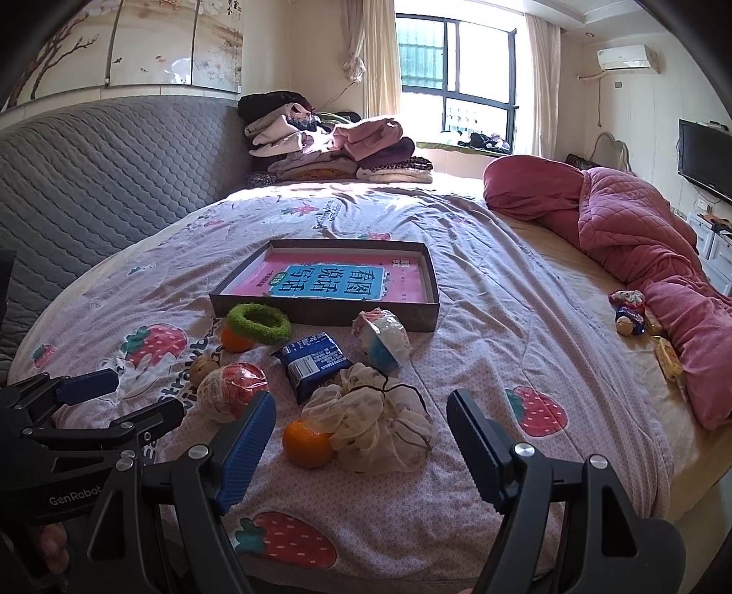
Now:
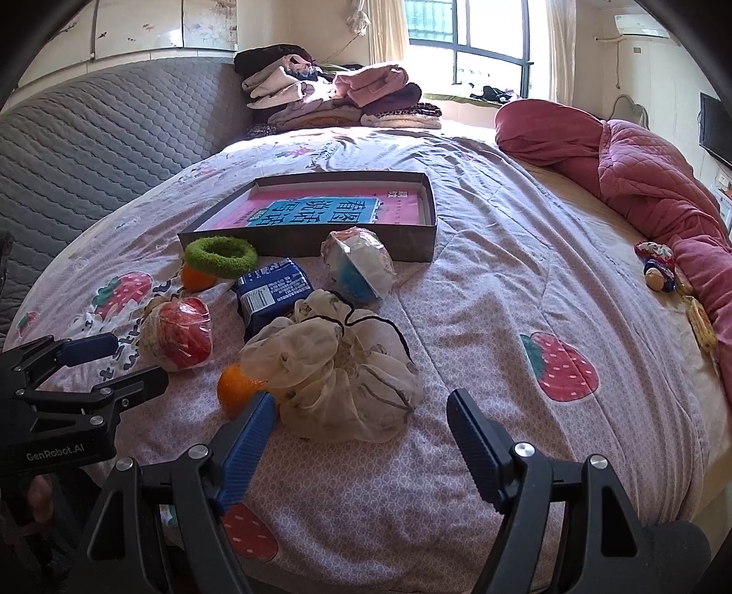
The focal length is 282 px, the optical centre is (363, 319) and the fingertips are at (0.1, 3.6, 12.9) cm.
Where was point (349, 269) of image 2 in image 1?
[379, 346]
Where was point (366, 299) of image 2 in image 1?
[390, 368]
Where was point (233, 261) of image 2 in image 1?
[275, 331]
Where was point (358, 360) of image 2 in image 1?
[391, 415]
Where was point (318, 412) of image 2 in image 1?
[370, 453]
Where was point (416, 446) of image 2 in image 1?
[434, 473]
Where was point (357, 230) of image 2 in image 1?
[381, 312]
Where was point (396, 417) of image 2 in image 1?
[420, 453]
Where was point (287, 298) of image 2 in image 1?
[329, 367]
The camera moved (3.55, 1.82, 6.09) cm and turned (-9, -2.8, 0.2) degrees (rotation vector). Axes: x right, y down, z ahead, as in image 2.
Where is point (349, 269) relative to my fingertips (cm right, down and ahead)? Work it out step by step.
Same point in image 1: (379, 346)
Lens distortion: small
Corrected for the turn = (379, 346) rotated by (9, 2.8, -0.2) degrees = (393, 302)
Shift in x = 393 - 349 = 44 px
Pixels from centre = 393 - 363 = 30 px
Depth = (focal length * move right - pixels from centre * move ahead) / shift = (282 * 3.55 - 30 * 6.09) / 44 = (1001.1 - 182.7) / 44 = 818.4 / 44 = 18.6 cm
Right of the camera = (x - centre x) * depth / focal length = (349 - 363) * 18.6 / 282 = -0.9 cm
Down from the camera = (y - centre y) * depth / focal length = (269 - 319) * 18.6 / 282 = -3.3 cm
Offset = (right, down, depth) - fingertips = (-0.9, -3.3, 18.6) - (0.1, 3.6, 12.9) = (-1.0, -6.9, 5.7) cm
Between the fingers? no
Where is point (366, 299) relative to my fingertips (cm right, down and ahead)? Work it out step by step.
Same point in image 1: (390, 368)
Lens distortion: small
Corrected for the turn = (390, 368) rotated by (9, 2.8, -0.2) degrees = (404, 323)
Shift in x = 404 - 366 = 38 px
Pixels from centre = 404 - 363 = 41 px
Depth = (focal length * move right - pixels from centre * move ahead) / shift = (282 * 3.55 - 41 * 6.09) / 38 = (1001.1 - 249.69) / 38 = 751.41 / 38 = 19.8 cm
Right of the camera = (x - centre x) * depth / focal length = (366 - 363) * 19.8 / 282 = 0.2 cm
Down from the camera = (y - centre y) * depth / focal length = (299 - 319) * 19.8 / 282 = -1.4 cm
Offset = (right, down, depth) - fingertips = (0.2, -1.4, 19.8) - (0.1, 3.6, 12.9) = (0.1, -5.0, 6.9) cm
Between the fingers? no
